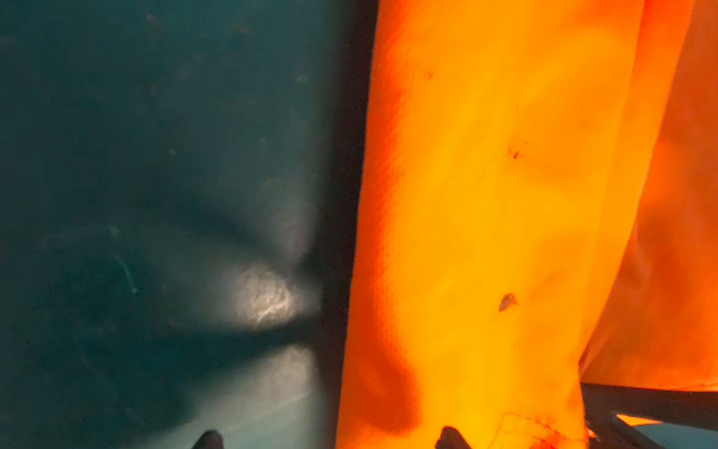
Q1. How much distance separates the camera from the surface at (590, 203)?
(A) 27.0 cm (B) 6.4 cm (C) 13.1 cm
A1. (C) 13.1 cm

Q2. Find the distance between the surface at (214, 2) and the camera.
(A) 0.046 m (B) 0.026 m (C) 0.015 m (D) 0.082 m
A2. (D) 0.082 m

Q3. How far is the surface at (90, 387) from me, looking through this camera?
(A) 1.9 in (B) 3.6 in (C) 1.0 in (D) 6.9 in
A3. (B) 3.6 in

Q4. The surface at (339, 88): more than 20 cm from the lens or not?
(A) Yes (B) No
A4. (B) No

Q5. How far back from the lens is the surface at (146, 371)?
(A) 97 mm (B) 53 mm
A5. (A) 97 mm

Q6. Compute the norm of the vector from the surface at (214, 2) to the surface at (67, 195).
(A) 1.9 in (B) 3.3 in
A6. (A) 1.9 in

